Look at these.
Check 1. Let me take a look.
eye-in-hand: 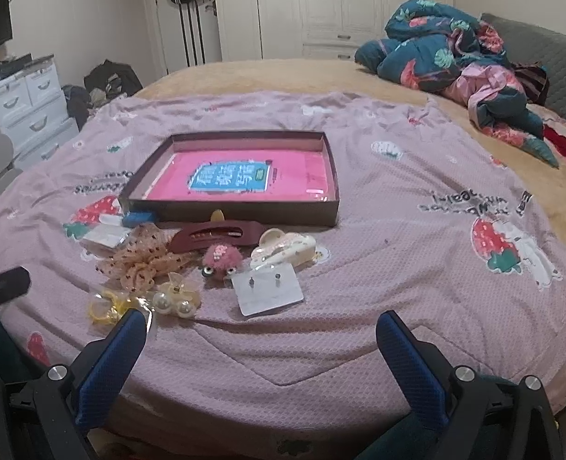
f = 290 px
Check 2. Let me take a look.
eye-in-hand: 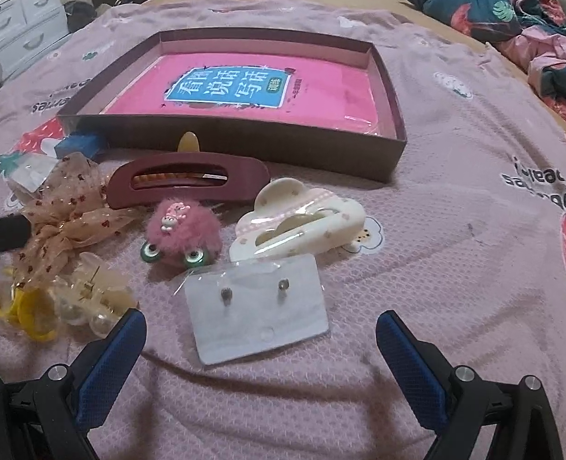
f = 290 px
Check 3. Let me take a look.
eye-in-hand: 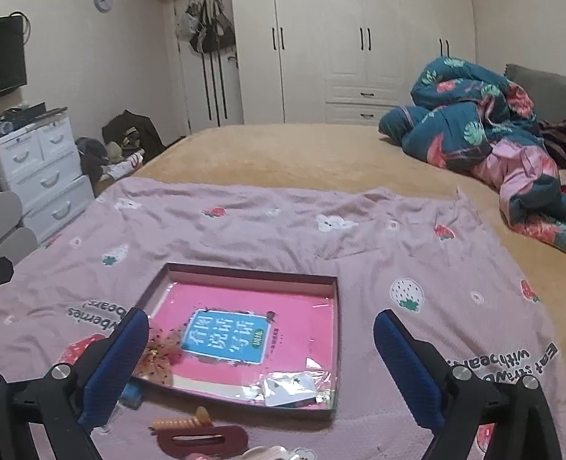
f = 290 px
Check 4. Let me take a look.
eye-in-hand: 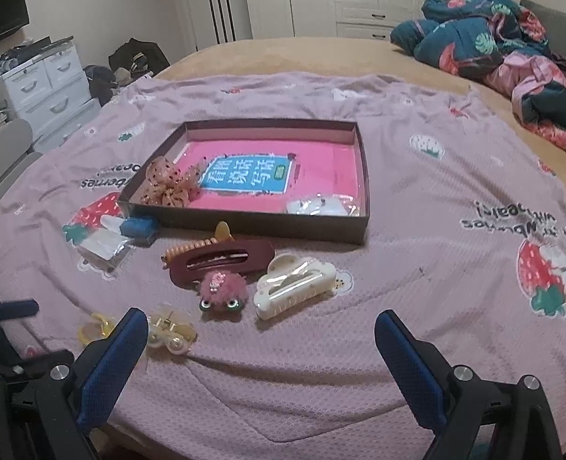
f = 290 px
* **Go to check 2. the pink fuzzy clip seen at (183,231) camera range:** 14 centimeters.
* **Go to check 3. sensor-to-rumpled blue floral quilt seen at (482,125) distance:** 84 centimeters.
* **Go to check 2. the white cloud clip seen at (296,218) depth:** 15 centimeters.
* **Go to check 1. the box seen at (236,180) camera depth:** 44 centimeters.
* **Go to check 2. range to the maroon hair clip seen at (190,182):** 16 centimeters.
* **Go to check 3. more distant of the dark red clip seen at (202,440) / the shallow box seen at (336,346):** The shallow box.
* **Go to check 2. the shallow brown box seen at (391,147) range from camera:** 18 centimeters.
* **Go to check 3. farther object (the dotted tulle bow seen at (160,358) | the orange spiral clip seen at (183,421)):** The dotted tulle bow.
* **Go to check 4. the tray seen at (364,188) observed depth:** 32 centimeters.
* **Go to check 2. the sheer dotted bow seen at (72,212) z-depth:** 15 centimeters.
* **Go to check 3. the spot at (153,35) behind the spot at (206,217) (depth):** 172 centimeters.
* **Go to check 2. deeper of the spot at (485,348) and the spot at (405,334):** The spot at (485,348).
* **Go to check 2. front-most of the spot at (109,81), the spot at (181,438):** The spot at (181,438).
